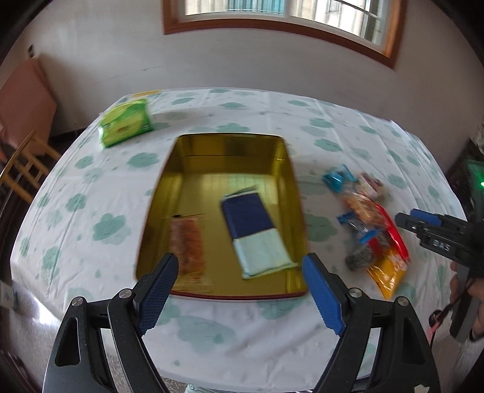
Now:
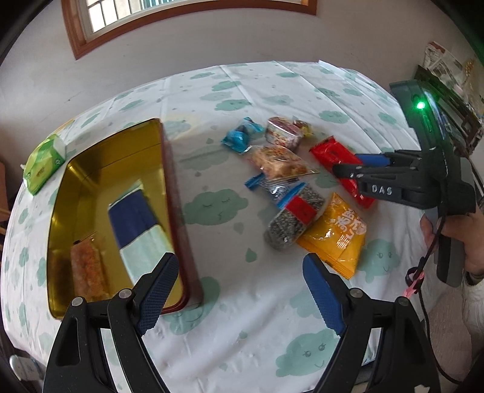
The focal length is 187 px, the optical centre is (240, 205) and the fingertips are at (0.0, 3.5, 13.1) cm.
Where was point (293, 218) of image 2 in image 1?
[371, 251]
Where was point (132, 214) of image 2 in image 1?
[250, 212]
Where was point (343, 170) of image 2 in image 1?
[408, 222]
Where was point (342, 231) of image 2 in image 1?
[393, 265]
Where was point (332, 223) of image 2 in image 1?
[389, 259]
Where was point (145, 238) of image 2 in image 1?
[265, 236]
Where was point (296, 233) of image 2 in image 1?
[370, 262]
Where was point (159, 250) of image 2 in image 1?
[278, 249]
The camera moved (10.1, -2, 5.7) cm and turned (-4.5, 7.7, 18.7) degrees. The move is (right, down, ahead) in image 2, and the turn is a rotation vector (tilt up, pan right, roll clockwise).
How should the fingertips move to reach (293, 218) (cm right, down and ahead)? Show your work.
Same point in image 1: (371, 251)
Lens distortion: too large to triangulate
Depth ≈ 15.3 cm
Right of the camera = (x - centre x) · depth / focal length = (293 - 240) · 15.3 / 187 = 4.3 cm
Down from the camera = (y - centre y) · depth / focal length = (218 - 205) · 15.3 / 187 = 1.1 cm
From the fingertips = (right, down, depth) - fingertips = (4.3, 1.1, 15.3) - (0.0, 3.5, 13.1) = (4.3, -2.4, 2.2) cm
Would the fingertips close on that exact spot? no
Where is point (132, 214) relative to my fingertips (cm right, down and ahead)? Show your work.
Same point in image 1: (250, 212)
Lens distortion: too large to triangulate
Depth ≈ 17.9 cm
Right of the camera ≈ -11.8 cm
Down from the camera ≈ 1.0 cm
From the fingertips = (right, down, depth) - fingertips = (-11.8, 1.0, 17.9) - (0.0, 3.5, 13.1) = (-11.8, -2.5, 4.8) cm
Would the fingertips close on that exact spot? no
